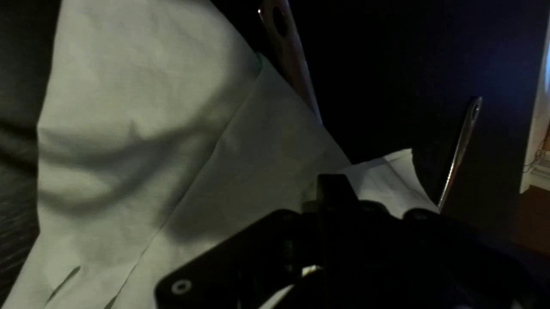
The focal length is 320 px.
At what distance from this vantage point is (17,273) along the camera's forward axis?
158 mm

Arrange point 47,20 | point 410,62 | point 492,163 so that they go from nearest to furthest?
point 47,20 < point 410,62 < point 492,163

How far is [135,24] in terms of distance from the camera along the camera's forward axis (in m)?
0.141

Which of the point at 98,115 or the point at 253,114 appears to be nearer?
the point at 98,115

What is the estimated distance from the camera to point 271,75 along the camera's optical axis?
174 mm

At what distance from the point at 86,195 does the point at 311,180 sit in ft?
0.392

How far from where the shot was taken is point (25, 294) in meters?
0.153

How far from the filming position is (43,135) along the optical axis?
0.457 feet

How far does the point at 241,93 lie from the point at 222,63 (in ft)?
0.060

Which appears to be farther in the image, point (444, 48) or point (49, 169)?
point (444, 48)

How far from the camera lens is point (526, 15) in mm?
308

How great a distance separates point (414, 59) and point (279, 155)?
0.149 meters

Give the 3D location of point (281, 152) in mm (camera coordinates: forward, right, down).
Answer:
(184, 3, -2)

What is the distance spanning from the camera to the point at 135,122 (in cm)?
15.2

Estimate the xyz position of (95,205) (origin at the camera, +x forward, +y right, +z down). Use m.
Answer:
(0.148, -0.085, 0.023)

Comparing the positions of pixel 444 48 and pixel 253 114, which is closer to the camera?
pixel 253 114

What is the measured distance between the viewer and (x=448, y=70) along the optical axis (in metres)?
0.277

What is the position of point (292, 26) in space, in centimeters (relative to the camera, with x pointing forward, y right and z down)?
(18.7, 1.0, -7.7)

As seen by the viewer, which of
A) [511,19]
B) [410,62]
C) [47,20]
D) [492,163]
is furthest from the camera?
[492,163]

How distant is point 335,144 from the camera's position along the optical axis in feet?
0.679

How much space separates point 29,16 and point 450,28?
28.3 cm

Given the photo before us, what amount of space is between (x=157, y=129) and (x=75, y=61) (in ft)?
0.144

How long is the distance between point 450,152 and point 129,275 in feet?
0.996
